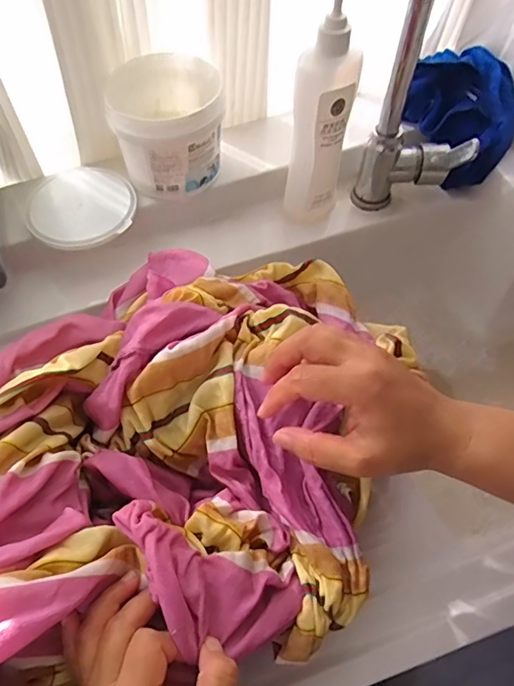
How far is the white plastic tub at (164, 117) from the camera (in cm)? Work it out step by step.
Edges: (165, 53), (165, 197)
Real span: about 16.5 cm
Span in pixels = 197 - 53 = 144 px
Focal length: about 500 px
Depth = focal length * real span / span in pixels = 500 * 16.5 / 144 = 57.3 cm
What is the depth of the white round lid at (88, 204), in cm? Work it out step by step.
Edges: (26, 209), (137, 209)
Real span: about 13.0 cm
Span in pixels = 137 - 26 = 111 px
Depth = focal length * real span / span in pixels = 500 * 13.0 / 111 = 58.6 cm
